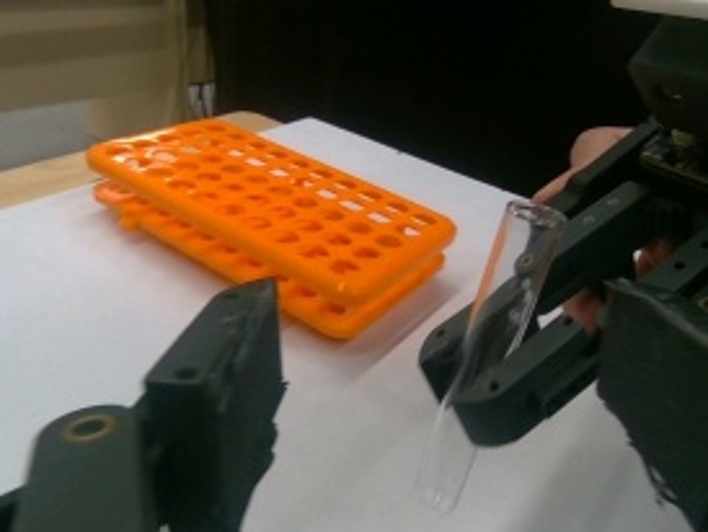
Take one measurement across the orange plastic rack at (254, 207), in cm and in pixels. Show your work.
Physical size ~ 25.0 cm
Edge pixels: (90, 147), (415, 288)
Size in pixels = sqrt((415 - 90)**2 + (288 - 147)**2) = 354 px
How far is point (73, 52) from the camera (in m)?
1.465
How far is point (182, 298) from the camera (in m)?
0.352
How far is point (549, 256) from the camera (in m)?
0.141
